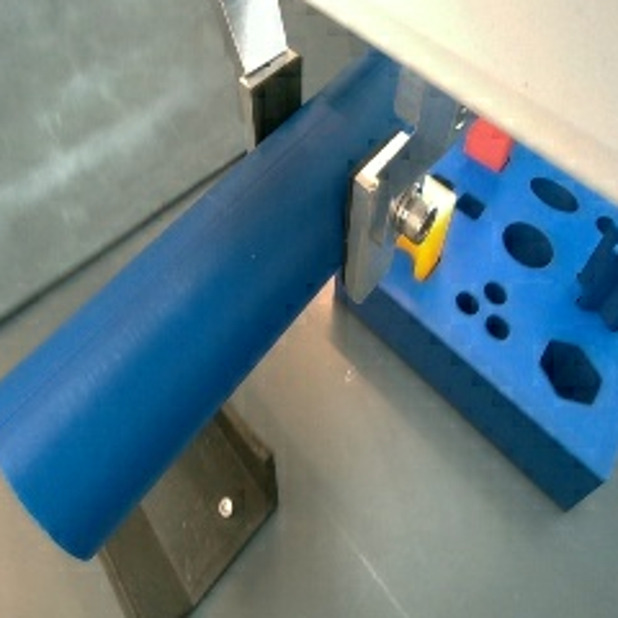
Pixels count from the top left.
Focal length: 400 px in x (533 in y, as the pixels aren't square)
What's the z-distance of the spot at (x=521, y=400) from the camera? 28.9 cm
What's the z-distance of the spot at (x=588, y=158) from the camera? 5.6 cm
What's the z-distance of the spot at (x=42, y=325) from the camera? 37.1 cm
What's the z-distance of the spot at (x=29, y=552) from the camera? 28.2 cm
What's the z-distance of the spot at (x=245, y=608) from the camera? 27.0 cm
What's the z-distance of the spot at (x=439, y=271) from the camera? 34.3 cm
